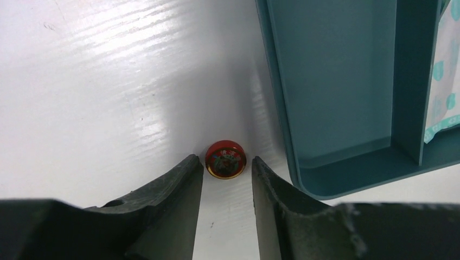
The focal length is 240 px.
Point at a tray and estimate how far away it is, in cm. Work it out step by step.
Location: (350, 47)
Edge pixels: (275, 101), (430, 81)
Span in pixels = sqrt((430 - 275)**2 + (101 - 81)**2) = 156 px
Real span ~ 8.3 cm
Distance = focal length * real span / span in pixels = 240 * 8.3 / 156 = 12.8 cm
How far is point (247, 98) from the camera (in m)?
0.139
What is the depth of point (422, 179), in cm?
18.2
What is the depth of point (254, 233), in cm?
18.8
